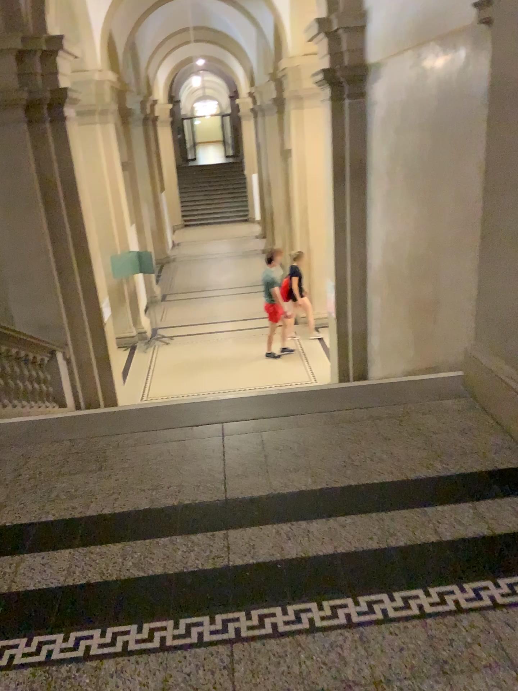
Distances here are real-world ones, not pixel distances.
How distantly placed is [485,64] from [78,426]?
333cm

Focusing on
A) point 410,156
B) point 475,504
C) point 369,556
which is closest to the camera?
point 369,556

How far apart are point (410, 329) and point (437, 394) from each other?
174cm

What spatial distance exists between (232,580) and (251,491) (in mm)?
539

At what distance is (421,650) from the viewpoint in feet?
5.62

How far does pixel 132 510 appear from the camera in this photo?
247 centimetres

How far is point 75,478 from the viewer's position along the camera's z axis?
273cm

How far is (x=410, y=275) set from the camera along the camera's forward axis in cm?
475

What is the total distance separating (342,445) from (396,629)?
1.12 metres

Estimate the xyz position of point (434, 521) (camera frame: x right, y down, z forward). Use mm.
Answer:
(693, 718, 2256)

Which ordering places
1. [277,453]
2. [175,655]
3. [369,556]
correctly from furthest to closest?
[277,453] → [369,556] → [175,655]

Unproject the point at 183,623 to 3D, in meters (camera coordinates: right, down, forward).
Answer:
(-0.24, 0.93, 1.88)

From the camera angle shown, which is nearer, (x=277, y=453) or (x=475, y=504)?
(x=475, y=504)

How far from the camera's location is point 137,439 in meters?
3.05

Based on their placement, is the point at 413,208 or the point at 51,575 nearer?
the point at 51,575

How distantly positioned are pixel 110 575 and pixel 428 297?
3.38 meters

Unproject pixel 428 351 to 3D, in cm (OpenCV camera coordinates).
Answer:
(142, 11, 476)

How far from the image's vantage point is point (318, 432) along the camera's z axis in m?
2.99

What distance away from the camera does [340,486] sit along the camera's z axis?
253 centimetres

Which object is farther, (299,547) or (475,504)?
(475,504)

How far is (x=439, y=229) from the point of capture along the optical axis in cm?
436

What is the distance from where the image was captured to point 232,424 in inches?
123

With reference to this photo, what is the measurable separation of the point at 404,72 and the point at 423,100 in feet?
1.32
